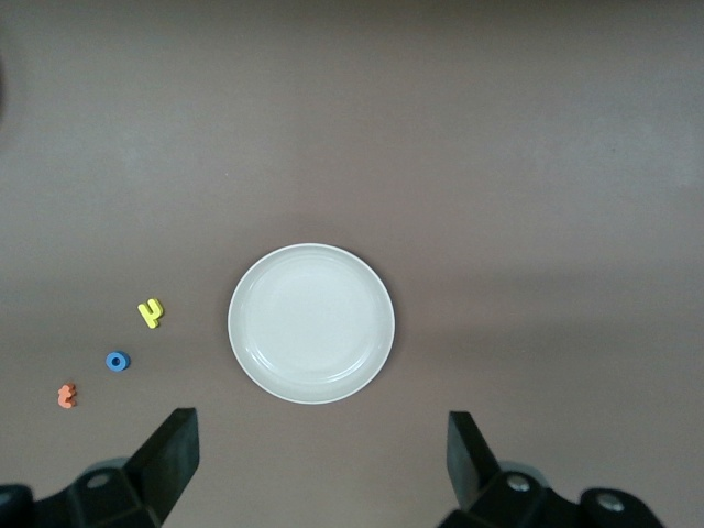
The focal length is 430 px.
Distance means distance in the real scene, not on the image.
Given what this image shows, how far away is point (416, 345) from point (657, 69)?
1.406 ft

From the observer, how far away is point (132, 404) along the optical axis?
1.810 ft

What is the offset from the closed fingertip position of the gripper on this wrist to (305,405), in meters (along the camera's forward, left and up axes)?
(0.387, 0.053, -0.121)

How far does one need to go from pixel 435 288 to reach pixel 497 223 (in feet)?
0.357

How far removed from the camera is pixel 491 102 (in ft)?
1.618

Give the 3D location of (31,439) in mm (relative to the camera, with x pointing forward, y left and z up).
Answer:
(560, 429, -230)

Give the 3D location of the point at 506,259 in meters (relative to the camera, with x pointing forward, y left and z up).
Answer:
(0.521, -0.186, 0.008)

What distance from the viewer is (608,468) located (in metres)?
0.561

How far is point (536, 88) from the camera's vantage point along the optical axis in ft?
1.610

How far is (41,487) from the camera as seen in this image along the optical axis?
57.1 cm

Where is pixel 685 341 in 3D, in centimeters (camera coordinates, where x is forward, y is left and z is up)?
(53.6, -42.1, -9.6)

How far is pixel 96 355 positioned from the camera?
54.2cm

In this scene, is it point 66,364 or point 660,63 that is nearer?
point 660,63

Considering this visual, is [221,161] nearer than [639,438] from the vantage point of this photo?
Yes

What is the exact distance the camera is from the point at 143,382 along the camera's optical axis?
0.547 metres

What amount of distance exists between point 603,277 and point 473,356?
0.188 metres

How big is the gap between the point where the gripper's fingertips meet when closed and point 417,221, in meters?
0.378

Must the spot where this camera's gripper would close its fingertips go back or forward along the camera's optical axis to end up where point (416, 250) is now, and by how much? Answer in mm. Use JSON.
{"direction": "forward", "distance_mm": 356}

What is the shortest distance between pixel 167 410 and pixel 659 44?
0.744 metres

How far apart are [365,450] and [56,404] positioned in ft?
1.344

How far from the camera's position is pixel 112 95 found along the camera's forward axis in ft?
1.618

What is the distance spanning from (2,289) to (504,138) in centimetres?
64.4

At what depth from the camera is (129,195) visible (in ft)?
1.675

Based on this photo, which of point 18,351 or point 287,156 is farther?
point 18,351

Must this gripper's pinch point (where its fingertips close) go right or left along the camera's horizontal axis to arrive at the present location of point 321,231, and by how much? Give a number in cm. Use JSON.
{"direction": "left", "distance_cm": 2.9}
